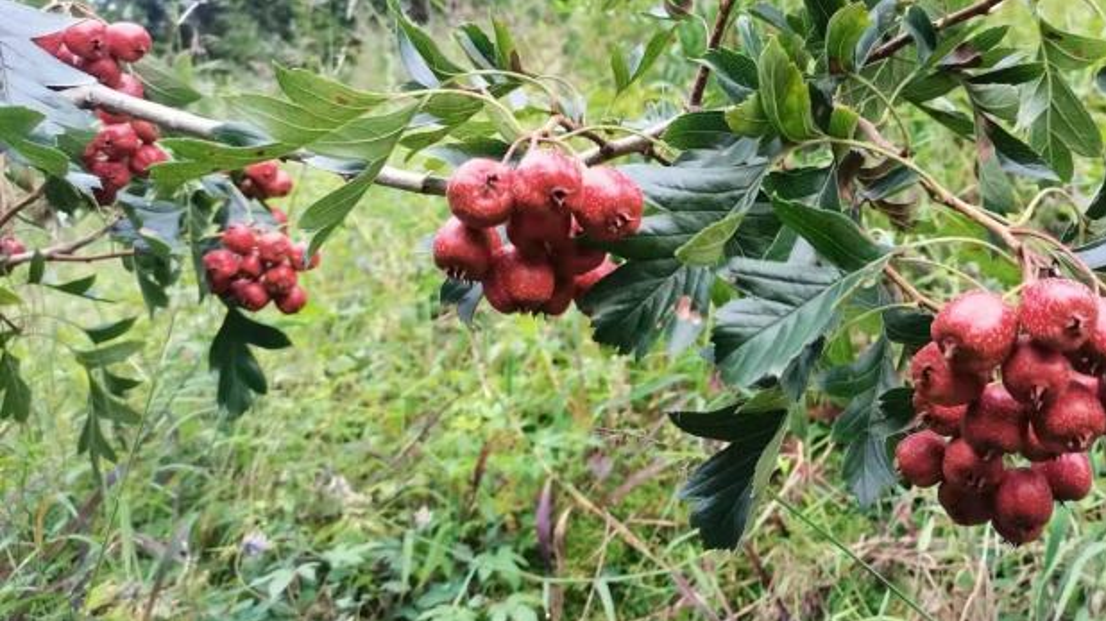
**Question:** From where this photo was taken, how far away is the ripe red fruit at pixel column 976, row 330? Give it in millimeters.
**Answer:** 312

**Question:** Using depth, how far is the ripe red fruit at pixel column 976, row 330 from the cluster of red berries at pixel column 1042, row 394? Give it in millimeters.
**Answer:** 24

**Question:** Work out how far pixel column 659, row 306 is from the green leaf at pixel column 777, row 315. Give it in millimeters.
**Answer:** 43

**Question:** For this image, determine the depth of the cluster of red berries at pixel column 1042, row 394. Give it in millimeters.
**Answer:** 315

